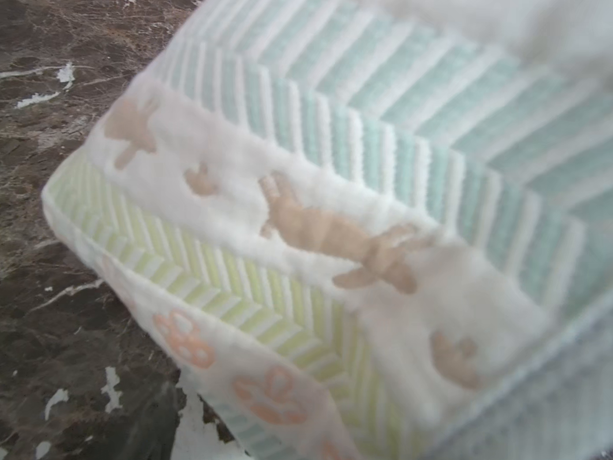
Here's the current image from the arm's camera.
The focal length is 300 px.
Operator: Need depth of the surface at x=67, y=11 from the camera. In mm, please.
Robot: Close to 247 mm.
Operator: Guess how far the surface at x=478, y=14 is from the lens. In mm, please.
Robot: It's roughly 45 mm from the lens.
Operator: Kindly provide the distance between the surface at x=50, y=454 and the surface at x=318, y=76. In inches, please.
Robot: Around 7.4 in.
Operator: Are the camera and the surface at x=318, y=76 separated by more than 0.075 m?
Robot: no
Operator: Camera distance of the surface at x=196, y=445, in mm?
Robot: 150 mm from the camera.
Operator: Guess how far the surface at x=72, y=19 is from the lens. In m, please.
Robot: Roughly 0.245 m from the viewpoint.
